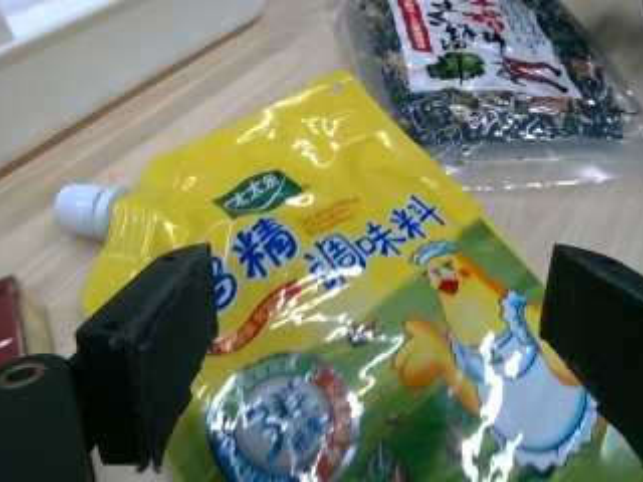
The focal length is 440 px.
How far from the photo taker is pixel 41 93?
184 millimetres

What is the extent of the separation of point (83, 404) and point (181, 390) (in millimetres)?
19

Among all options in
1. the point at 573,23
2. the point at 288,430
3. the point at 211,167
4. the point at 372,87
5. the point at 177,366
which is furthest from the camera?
the point at 573,23

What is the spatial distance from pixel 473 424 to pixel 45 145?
0.214 metres

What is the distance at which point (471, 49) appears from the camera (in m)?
0.252

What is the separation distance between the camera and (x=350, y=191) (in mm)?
182

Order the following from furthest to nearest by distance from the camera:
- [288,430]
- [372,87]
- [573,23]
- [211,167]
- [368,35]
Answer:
[573,23] > [368,35] > [372,87] > [211,167] > [288,430]

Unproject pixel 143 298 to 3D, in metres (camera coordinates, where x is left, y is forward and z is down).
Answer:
(0.030, 0.075, 0.010)

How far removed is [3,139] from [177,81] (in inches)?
3.56

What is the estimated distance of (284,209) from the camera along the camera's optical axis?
17.0 centimetres

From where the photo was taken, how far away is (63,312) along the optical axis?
0.530 ft

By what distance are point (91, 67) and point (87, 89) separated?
0.035 feet

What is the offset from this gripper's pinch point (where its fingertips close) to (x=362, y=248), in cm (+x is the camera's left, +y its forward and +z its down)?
(0.0, 4.5, -0.5)

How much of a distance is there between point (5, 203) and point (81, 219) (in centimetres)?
4.7

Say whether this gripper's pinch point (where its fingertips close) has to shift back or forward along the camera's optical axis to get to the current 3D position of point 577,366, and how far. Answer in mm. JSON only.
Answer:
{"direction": "back", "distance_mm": 28}

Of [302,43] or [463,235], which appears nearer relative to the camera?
[463,235]

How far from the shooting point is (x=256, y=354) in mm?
138

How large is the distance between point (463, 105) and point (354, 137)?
6.5 cm

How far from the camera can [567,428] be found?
0.408 feet

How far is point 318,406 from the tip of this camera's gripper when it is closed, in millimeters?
45

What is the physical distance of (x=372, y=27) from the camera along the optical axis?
0.260 meters

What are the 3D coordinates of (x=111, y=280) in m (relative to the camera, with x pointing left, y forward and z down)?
(0.074, 0.158, 0.014)

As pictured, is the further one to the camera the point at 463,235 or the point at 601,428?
the point at 463,235

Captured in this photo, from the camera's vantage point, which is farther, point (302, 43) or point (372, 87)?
point (302, 43)

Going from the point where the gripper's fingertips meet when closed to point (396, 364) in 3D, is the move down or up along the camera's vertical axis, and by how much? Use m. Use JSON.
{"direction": "down", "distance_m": 0.030}

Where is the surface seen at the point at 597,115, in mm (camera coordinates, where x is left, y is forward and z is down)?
(-153, 233, -70)

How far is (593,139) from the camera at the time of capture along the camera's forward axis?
8.90 inches
